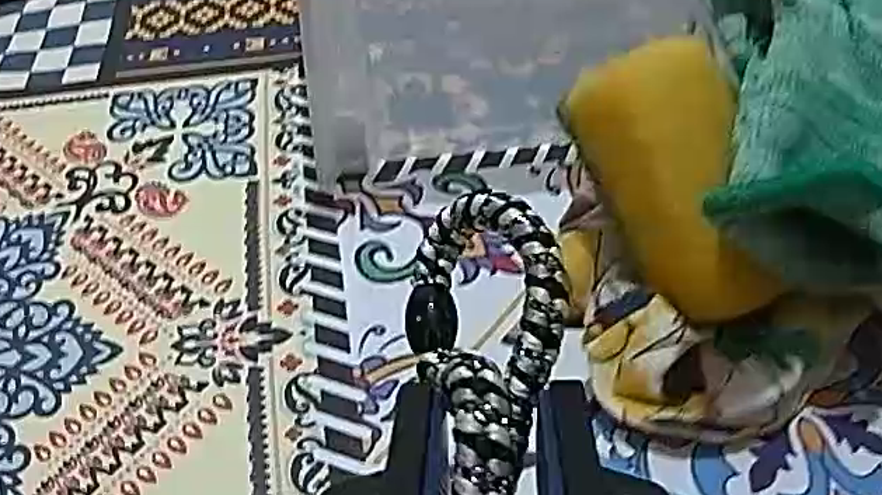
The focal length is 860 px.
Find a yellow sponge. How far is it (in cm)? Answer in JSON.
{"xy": [654, 112], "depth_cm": 18.2}
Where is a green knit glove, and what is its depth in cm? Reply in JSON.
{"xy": [826, 23], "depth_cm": 17.2}
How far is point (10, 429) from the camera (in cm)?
17.9
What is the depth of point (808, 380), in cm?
18.5
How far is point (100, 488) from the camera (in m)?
0.170
